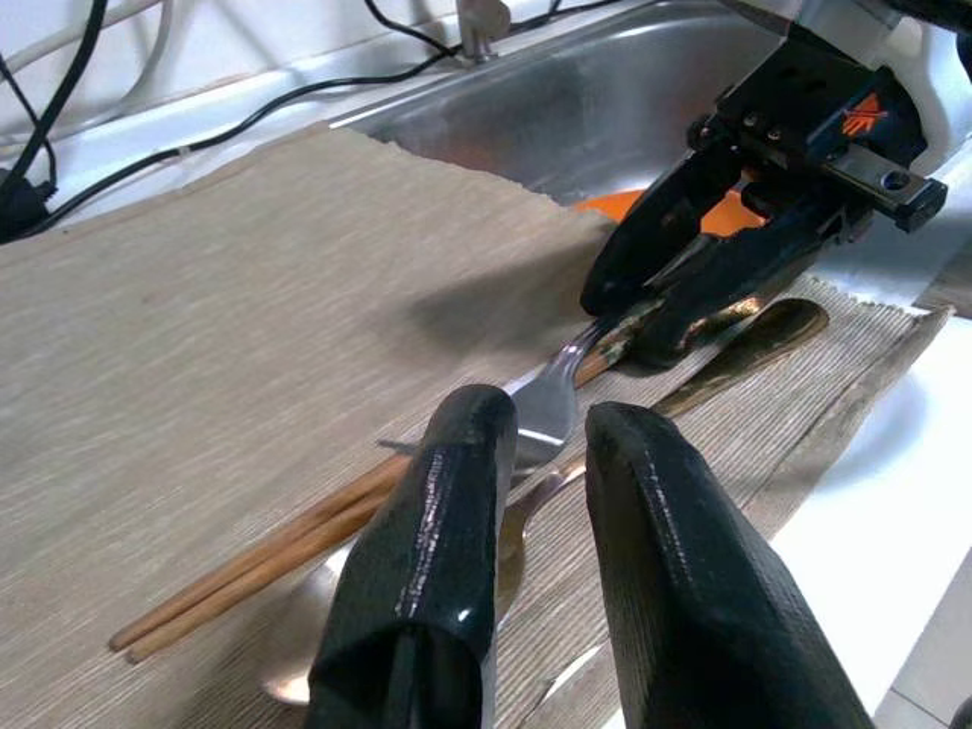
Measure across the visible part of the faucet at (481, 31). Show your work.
Physical size: about 4.7 cm
Edge pixels: (460, 31), (508, 31)
Size in the image = 508 - 460 = 48 px
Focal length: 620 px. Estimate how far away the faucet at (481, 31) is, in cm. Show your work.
Distance = focal length * physical size / size in the image = 620 * 4.7 / 48 = 60.7 cm
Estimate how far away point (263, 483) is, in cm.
18.3
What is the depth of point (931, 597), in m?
0.142
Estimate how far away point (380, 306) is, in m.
0.250
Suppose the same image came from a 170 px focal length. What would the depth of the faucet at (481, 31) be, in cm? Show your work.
Distance = focal length * physical size / size in the image = 170 * 4.7 / 48 = 16.6 cm
